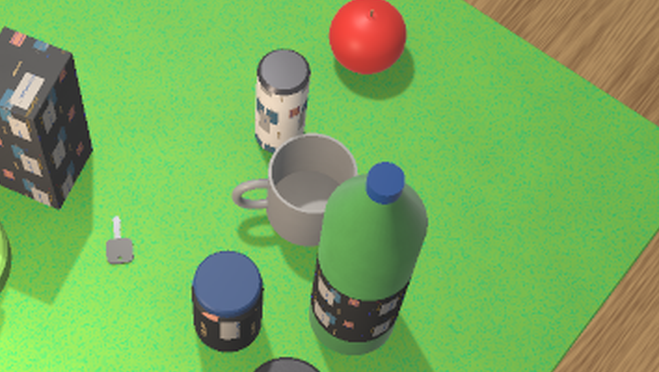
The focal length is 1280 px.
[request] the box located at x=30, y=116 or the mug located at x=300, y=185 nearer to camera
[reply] The box is the nearer one.
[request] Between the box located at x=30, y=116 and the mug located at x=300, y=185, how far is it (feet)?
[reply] Close to 1.1 feet.
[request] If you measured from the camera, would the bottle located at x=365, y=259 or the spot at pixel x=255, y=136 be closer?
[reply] The bottle located at x=365, y=259 is nearer.
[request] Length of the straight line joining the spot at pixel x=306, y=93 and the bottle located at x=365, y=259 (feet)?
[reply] Roughly 0.9 feet in a straight line.
